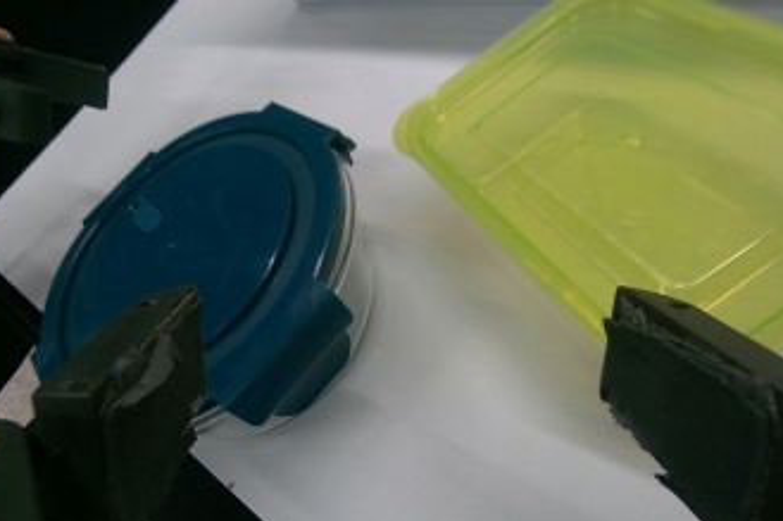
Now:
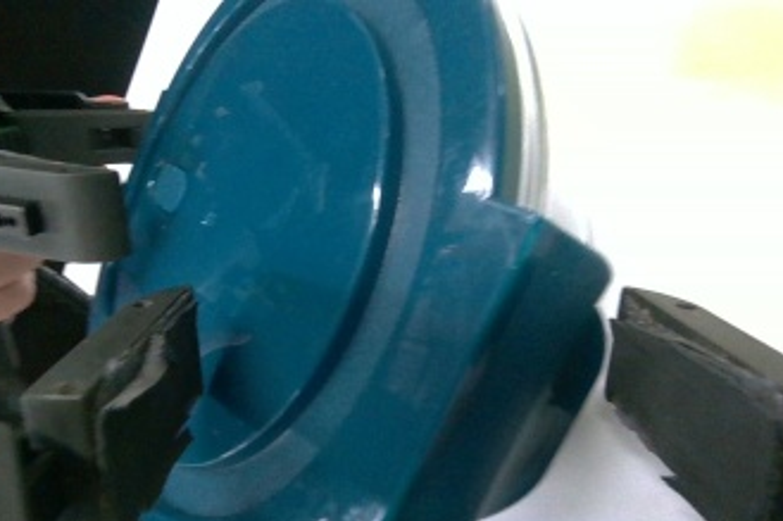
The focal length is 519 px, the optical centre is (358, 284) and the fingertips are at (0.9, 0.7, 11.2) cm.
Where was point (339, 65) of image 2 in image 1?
[267, 189]
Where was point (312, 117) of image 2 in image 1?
[246, 214]
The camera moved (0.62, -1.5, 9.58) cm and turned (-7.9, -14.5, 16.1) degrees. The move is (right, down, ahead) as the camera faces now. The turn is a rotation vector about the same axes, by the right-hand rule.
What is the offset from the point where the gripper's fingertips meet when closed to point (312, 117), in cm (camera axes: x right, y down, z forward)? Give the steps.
Same point in image 1: (246, 214)
Lens distortion: small
With the camera's turn undone = (246, 214) rotated by (7.9, 14.5, -16.1) degrees = (351, 159)
Parallax in y = 159 − 117 = 42 px
Pixels from centre = 159 − 284 = -125 px
Depth = (focal length × move down − pixels from centre × move ahead) ÷ parallax = (519 × (-1.5) − (-125) × 9.58) ÷ 42 = (-778.5 − (-1197.5)) ÷ 42 = 419 ÷ 42 = 10.0 cm
Right of the camera = (x − centre x) × depth ÷ focal length = (312 − 358) × 10.0 ÷ 519 = -0.9 cm
Down from the camera = (y − centre y) × depth ÷ focal length = (117 − 284) × 10.0 ÷ 519 = -3.2 cm
From the fingertips = (right, down, depth) − fingertips = (-0.9, -3.2, 10.0) − (0.9, 0.7, 11.2) = (-1.8, -3.9, -1.2) cm
Between the fingers? no
